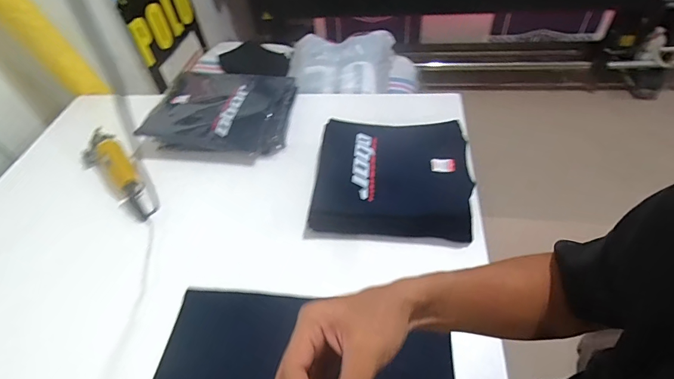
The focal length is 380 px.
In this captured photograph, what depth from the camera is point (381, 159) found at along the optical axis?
863 millimetres

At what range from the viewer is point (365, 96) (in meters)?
1.139

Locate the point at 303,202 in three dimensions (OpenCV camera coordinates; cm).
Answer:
(-7.7, 3.0, 88.8)

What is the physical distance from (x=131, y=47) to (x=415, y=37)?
151.1 cm

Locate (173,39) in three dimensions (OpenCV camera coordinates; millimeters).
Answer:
(-879, -812, 2051)

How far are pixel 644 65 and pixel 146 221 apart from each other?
8.871 ft

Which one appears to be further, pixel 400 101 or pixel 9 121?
pixel 9 121

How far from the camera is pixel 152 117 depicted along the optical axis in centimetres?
101.4

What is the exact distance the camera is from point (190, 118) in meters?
1.060

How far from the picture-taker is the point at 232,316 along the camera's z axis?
68.0 cm

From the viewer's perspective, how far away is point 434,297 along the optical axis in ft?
1.113

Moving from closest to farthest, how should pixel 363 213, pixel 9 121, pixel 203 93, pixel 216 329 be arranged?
pixel 216 329 < pixel 363 213 < pixel 203 93 < pixel 9 121

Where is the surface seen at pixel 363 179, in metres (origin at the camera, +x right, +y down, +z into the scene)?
(0.057, -0.023, 0.823)

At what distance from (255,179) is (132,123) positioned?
467mm

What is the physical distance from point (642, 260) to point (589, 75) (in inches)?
97.60

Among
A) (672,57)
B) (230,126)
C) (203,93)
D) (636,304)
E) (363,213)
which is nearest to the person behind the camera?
(636,304)

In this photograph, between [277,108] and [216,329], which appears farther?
[277,108]

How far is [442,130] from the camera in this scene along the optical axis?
2.910ft

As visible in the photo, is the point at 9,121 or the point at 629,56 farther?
the point at 629,56

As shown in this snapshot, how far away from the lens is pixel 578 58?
223.2cm

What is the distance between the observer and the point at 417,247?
30.61 inches

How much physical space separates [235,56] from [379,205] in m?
0.905

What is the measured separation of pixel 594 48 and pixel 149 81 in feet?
7.908
